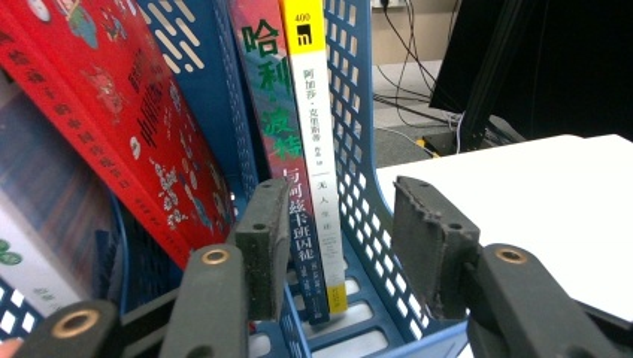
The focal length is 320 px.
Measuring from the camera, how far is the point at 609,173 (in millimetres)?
414

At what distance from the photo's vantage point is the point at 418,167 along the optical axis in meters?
0.42

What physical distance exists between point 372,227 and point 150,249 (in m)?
0.17

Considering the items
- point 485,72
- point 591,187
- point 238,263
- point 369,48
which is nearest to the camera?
point 238,263

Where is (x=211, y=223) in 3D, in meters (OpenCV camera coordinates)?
(-0.072, 0.031, 0.226)

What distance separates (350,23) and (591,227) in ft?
1.09

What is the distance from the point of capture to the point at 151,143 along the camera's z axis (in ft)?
0.54

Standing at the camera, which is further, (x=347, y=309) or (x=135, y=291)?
(x=347, y=309)

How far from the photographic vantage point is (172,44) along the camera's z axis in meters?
0.27

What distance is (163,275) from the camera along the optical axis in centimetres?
25.6

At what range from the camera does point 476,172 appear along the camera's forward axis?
0.41 meters

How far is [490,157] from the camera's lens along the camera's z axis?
1.452 feet

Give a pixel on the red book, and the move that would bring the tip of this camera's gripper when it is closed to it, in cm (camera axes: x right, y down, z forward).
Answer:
[112,112], offset (-9.4, -3.4, 1.9)

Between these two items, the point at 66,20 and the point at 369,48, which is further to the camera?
the point at 369,48

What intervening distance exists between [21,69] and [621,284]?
0.43 metres

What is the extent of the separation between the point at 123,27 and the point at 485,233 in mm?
349

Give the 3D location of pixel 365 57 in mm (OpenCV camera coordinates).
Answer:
(33, -79, 210)

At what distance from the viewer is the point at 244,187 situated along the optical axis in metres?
0.34
